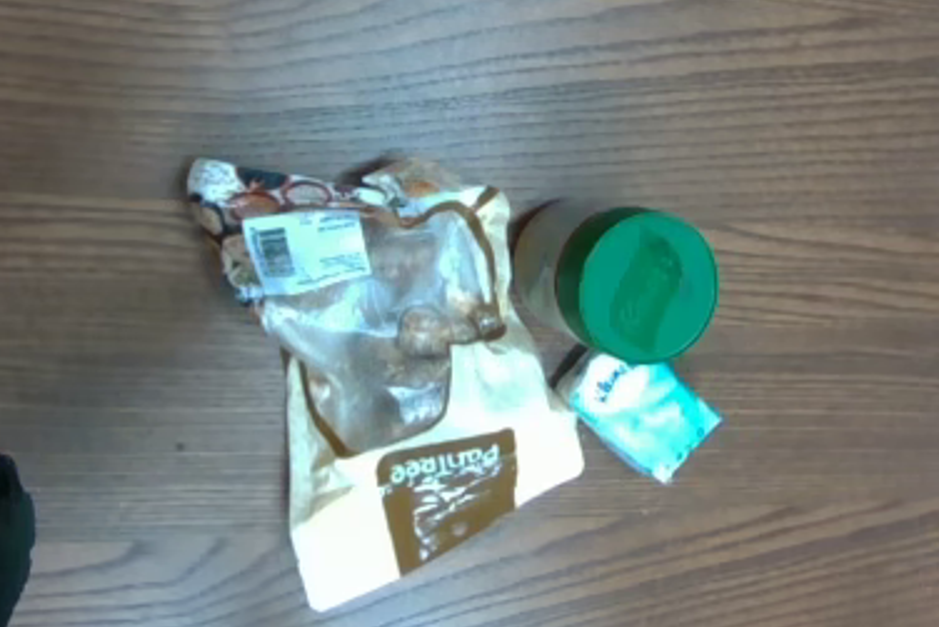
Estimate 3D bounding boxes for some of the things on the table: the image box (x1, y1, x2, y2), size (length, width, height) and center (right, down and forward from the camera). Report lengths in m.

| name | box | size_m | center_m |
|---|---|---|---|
| jar with green lid | [514, 200, 717, 365] | [0.064, 0.062, 0.084] | [0.063, -0.019, 0.385] |
| clear plastic snack bag | [187, 160, 582, 610] | [0.211, 0.143, 0.048] | [-0.033, 0.019, 0.384] |

